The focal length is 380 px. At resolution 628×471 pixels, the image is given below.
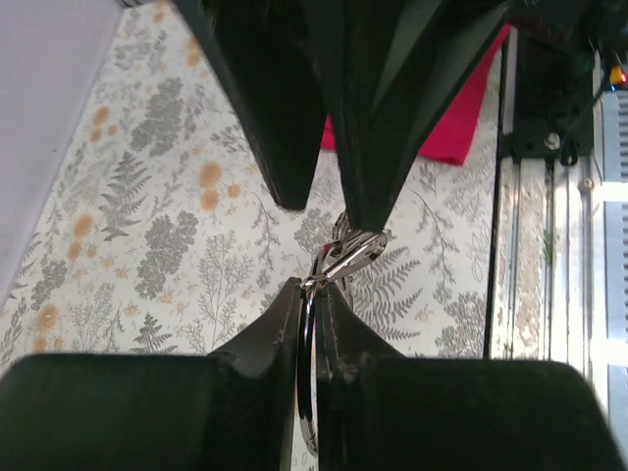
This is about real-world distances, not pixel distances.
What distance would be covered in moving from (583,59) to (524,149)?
0.091m

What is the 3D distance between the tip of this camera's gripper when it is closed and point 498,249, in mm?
289

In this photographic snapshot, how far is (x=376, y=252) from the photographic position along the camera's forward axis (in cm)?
14.1

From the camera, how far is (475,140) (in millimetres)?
415

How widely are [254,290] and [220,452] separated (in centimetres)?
42.4

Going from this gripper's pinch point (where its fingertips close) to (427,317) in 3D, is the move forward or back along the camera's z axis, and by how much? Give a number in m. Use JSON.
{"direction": "forward", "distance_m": 0.226}

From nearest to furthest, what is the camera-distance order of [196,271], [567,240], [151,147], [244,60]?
[244,60] < [567,240] < [196,271] < [151,147]

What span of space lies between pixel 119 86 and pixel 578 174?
72.6 centimetres

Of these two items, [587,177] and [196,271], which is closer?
[587,177]

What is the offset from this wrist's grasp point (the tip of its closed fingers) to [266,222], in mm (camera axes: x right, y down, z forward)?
(-59, -42, 329)

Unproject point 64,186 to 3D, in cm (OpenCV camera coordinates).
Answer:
(-43.4, -9.2, 64.9)

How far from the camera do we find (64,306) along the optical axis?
1.824 feet

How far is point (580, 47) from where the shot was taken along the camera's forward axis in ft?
1.029

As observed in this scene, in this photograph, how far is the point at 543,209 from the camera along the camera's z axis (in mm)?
370

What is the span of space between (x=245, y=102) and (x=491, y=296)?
0.323m

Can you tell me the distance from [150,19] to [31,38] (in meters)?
0.202

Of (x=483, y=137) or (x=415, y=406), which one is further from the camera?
(x=483, y=137)

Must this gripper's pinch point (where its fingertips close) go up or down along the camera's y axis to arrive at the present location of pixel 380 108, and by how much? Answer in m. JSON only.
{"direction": "up", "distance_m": 0.054}

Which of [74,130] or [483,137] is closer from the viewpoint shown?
[483,137]

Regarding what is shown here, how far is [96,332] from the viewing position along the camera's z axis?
1.702 ft

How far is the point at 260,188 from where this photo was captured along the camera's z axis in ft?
1.635

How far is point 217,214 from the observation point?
51.0cm

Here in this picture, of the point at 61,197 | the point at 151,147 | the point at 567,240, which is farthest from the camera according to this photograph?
the point at 61,197

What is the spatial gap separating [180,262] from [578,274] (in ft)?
1.474

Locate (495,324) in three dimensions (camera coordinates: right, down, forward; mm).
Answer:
(166, 78, 352)

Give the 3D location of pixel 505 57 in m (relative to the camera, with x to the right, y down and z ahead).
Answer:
(0.218, -0.211, 0.435)

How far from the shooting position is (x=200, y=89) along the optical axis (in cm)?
60.5
